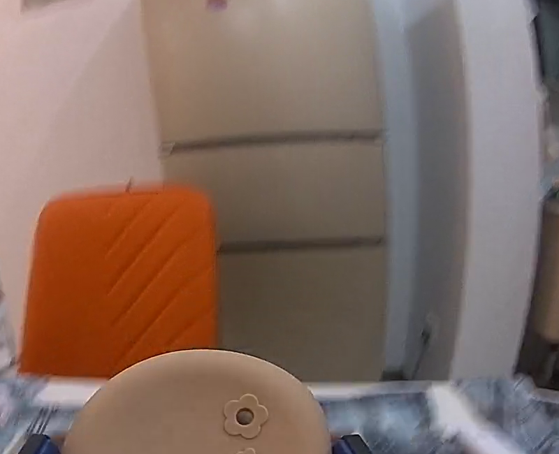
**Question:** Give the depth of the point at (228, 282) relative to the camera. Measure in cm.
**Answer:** Approx. 100.1 centimetres.

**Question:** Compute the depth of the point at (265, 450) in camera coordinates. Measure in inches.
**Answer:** Approx. 3.7 inches.

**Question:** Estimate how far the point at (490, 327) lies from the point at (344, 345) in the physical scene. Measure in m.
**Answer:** Approx. 0.464 metres.

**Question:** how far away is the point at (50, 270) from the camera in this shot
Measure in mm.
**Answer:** Approx. 601 millimetres.

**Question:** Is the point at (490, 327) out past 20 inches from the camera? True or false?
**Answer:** True.

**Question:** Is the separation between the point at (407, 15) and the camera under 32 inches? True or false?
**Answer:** False.

